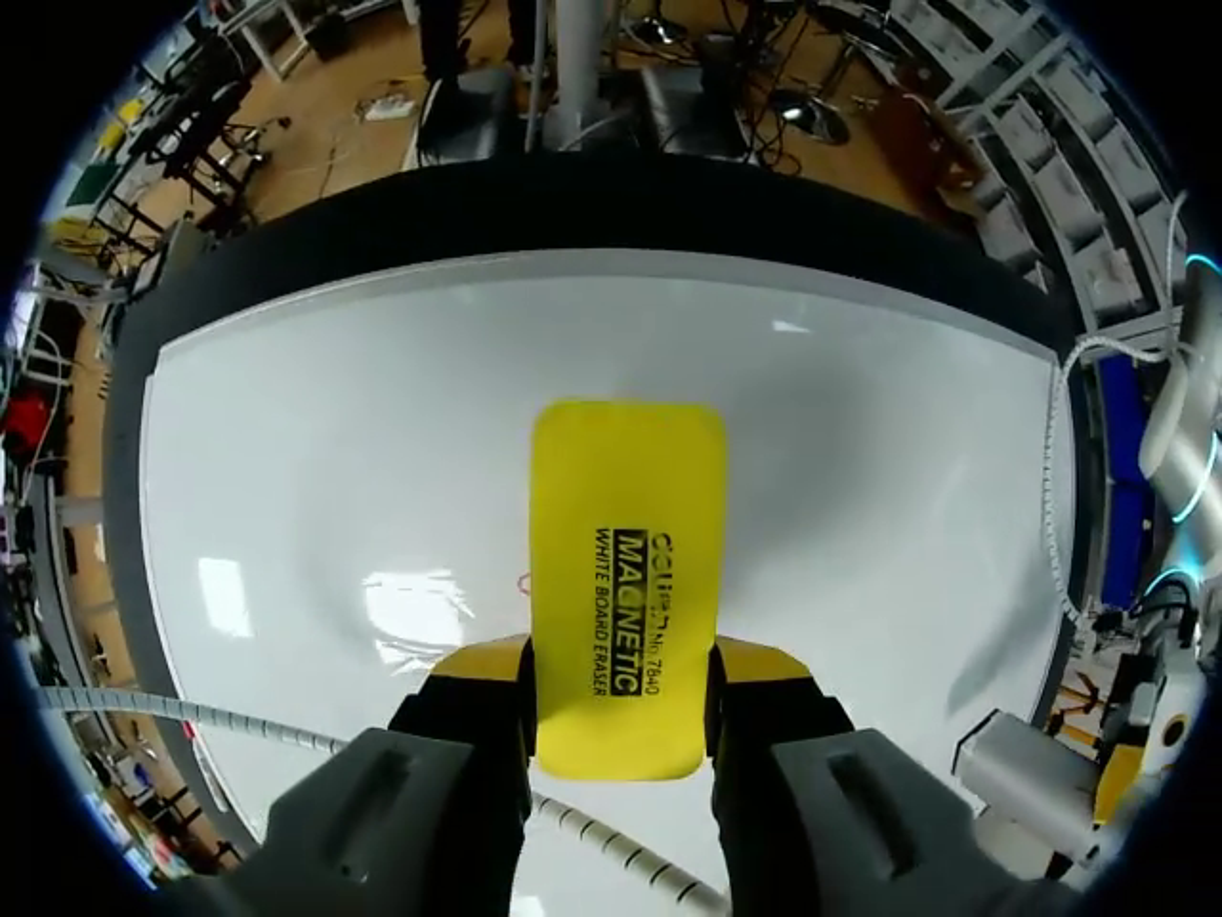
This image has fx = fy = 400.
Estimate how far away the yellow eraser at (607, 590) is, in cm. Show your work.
Actual size ≈ 4.3 cm
Opposite edges: (531, 590), (716, 590)
Size in the image = 716 - 531 = 185 px
Distance = focal length * actual size / size in the image = 400 * 4.3 / 185 = 9.3 cm
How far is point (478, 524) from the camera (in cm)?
17.1
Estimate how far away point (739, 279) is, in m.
0.185
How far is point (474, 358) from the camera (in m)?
0.174
